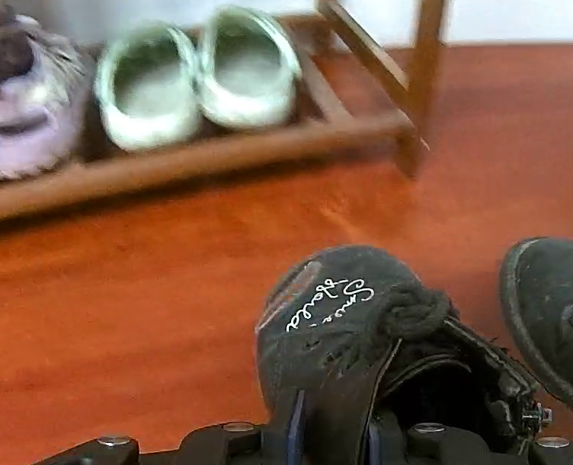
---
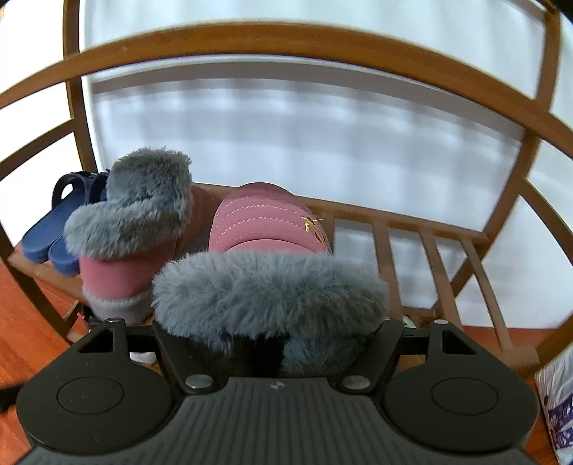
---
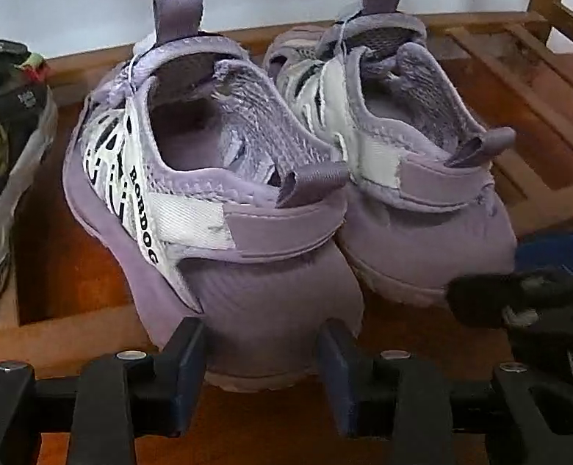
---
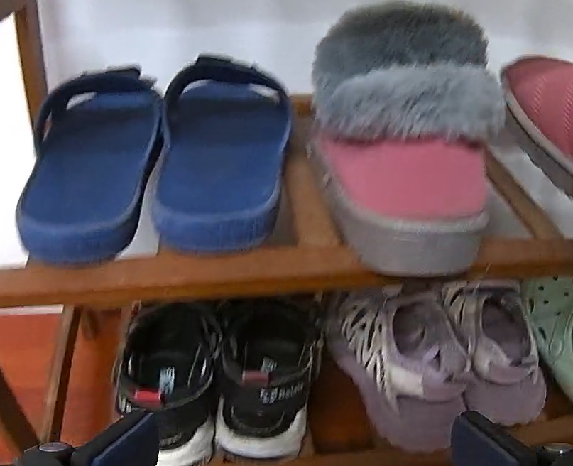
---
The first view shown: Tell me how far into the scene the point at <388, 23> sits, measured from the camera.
61.7 cm.

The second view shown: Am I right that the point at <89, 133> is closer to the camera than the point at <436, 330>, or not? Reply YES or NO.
NO

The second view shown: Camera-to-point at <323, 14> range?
Roughly 20.1 cm.

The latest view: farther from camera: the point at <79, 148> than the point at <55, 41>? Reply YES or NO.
NO

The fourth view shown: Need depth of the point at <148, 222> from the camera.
26.2 cm.

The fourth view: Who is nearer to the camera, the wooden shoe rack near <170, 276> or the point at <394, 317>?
The wooden shoe rack near <170, 276> is closer to the camera.

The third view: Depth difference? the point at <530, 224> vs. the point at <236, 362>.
Around 10.5 cm, I think.

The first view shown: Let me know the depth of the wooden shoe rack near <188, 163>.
The wooden shoe rack near <188, 163> sits about 39.6 cm away.

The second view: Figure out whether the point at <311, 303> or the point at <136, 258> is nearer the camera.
Going with the point at <311, 303>.

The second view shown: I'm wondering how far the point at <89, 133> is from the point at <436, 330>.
Around 49.5 cm.

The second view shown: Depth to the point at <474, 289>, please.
I'd estimate 40.7 cm.

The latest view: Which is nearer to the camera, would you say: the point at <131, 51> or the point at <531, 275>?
The point at <531, 275> is in front.

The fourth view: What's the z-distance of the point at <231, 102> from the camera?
Maybe 36.2 cm.

